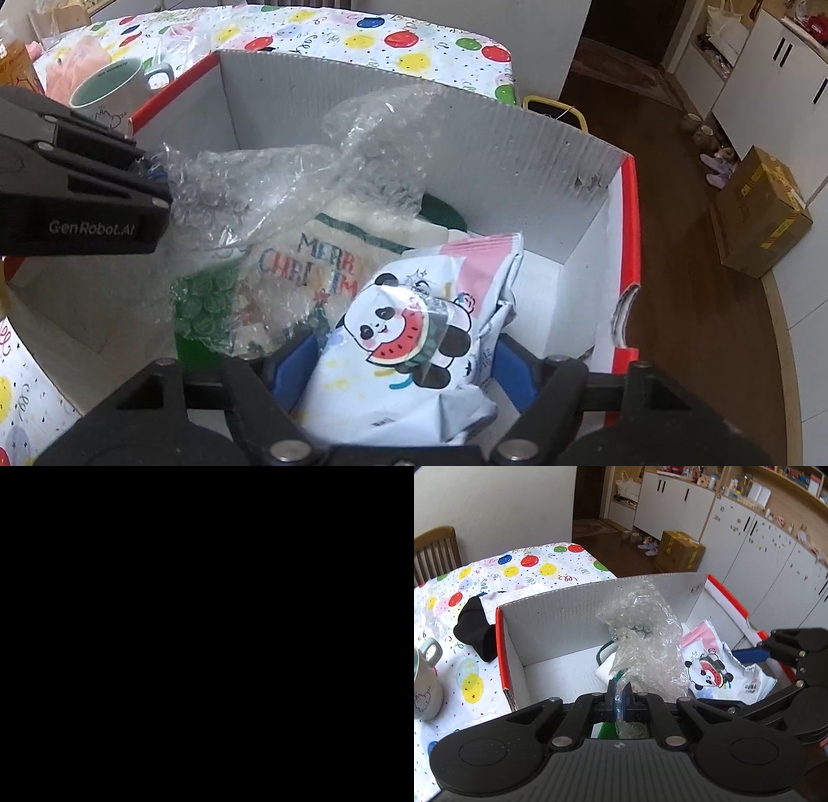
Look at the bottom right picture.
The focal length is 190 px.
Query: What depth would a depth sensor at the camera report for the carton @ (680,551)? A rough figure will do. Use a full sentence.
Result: In this image, the depth of the carton @ (680,551) is roughly 156 cm.
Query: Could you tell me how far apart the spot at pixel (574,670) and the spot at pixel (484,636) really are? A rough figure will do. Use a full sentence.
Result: The Euclidean distance from the spot at pixel (574,670) to the spot at pixel (484,636) measures 13 cm.
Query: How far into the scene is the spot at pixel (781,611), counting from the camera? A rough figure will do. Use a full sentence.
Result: The spot at pixel (781,611) has a depth from the camera of 119 cm.
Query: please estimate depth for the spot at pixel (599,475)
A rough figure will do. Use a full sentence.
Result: The spot at pixel (599,475) appears at a camera distance of 212 cm.
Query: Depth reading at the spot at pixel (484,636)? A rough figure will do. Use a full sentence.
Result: The spot at pixel (484,636) has a depth from the camera of 21 cm.
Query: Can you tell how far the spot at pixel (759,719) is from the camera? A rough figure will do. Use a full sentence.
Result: In this image, the depth of the spot at pixel (759,719) is roughly 10 cm.
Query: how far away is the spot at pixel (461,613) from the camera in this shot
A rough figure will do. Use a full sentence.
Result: Relative to the camera, the spot at pixel (461,613) sits at a depth of 24 cm.
